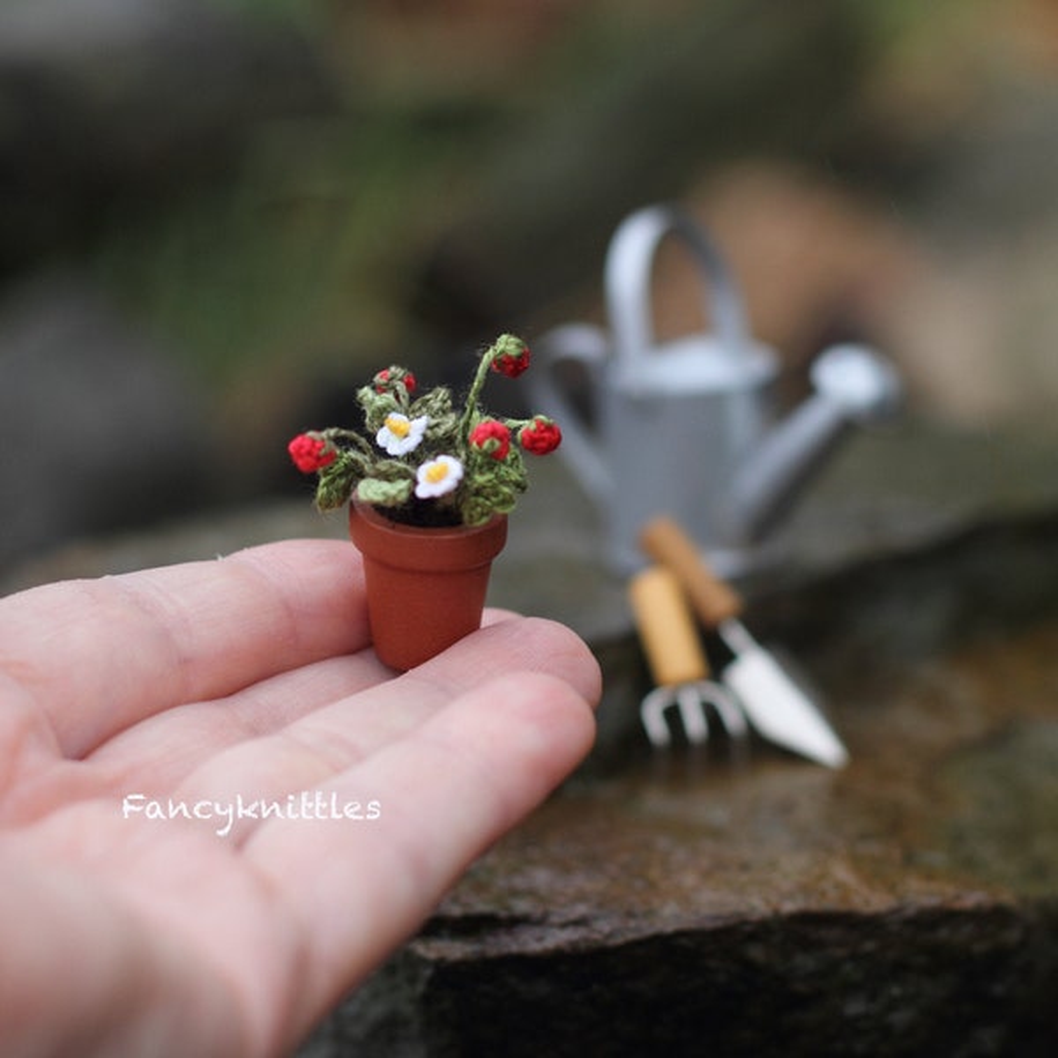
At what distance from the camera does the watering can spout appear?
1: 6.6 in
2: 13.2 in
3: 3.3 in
2
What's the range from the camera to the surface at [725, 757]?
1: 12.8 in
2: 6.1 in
1
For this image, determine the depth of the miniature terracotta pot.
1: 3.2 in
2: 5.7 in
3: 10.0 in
3
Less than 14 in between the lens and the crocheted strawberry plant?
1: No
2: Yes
2
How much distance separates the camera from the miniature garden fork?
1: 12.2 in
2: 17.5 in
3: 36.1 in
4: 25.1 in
1
